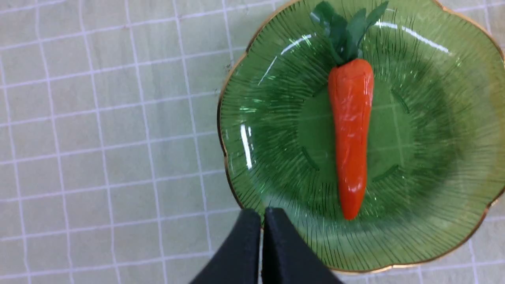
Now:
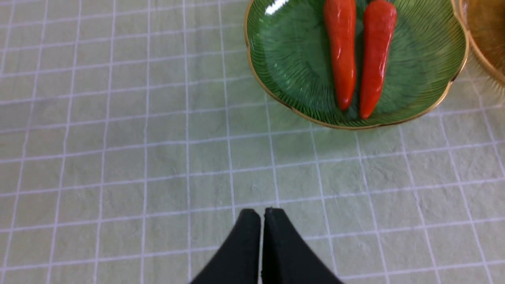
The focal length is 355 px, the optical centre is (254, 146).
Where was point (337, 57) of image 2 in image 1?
[343, 162]
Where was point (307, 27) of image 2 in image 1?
[304, 94]
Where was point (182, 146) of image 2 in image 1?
[157, 264]
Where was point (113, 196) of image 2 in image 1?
out of view
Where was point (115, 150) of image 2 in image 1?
[83, 269]
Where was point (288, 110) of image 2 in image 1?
hidden
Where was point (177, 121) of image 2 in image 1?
[148, 232]
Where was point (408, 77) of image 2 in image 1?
[434, 172]
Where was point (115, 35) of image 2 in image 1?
[56, 110]
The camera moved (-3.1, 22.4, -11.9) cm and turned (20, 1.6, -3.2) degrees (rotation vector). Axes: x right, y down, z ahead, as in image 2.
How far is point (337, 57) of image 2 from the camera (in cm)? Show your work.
Match in image 1: (343, 162)
Lens distortion: small
With the camera's turn undone = (343, 162) rotated by (-20, -1.6, 3.2) degrees = (335, 298)
Shift in y = 298 - 57 = 241 px
Pixels from centre = 298 - 146 = 152 px
Depth = (focal length * move down - pixels from centre * move ahead) / shift = (355 * 22.4 - 152 * (-11.9)) / 241 = (7952 - (-1808.8)) / 241 = 9760.8 / 241 = 40.5 cm
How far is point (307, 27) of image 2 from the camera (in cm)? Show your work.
Match in image 1: (304, 94)
Lens distortion: small
With the camera's turn undone = (304, 94) rotated by (-20, -1.6, 3.2) degrees = (294, 222)
Shift in y = 222 - 27 = 195 px
Pixels from centre = 222 - 146 = 76 px
Depth = (focal length * move down - pixels from centre * move ahead) / shift = (355 * 22.4 - 76 * (-11.9)) / 195 = (7952 - (-904.4)) / 195 = 8856.4 / 195 = 45.4 cm
